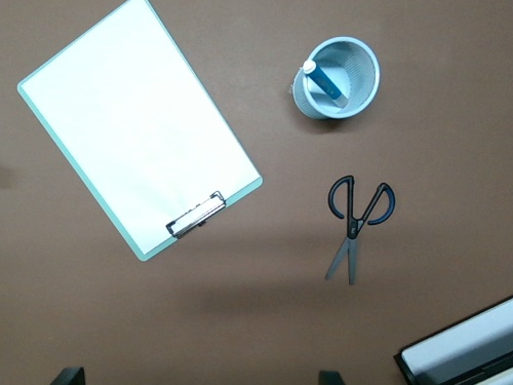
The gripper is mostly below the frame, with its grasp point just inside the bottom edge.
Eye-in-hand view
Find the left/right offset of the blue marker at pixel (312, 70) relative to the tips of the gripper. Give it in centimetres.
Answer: 10.5 centimetres right
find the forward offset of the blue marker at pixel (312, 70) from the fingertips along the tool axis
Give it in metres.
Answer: Around 0.305 metres
